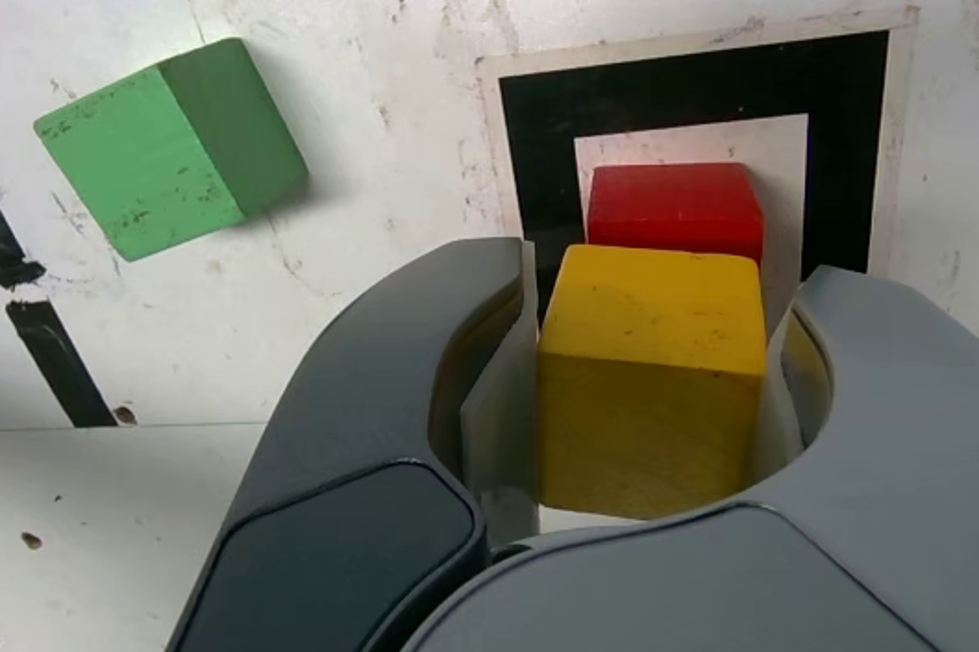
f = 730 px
Prompt: The green cube seen at (x=180, y=150) sits toward which compass direction, west or east, if this photo was taken with the camera level and looking south?
Response: East

Prompt: On a mirror-reversed display of this view, which side of the red cube seen at (x=698, y=208) would the green cube seen at (x=180, y=150) show up on, left or right?
Response: Right

